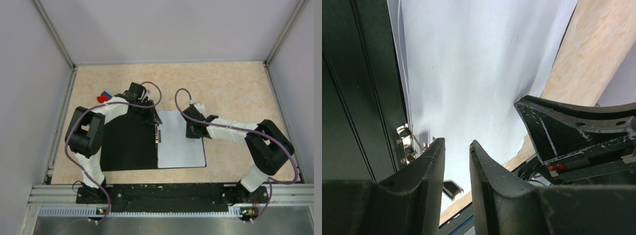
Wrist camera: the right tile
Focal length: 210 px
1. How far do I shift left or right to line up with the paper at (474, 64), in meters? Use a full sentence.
The off-center distance of the paper at (474, 64) from the gripper centerline is 0.016 m right.
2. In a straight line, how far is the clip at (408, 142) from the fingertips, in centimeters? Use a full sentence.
Right now, the clip at (408, 142) is 5.0 cm from the gripper tips.
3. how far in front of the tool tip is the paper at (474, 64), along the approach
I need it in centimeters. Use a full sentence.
In the gripper's forward direction, the gap from the tips to the paper at (474, 64) measures 7.0 cm.
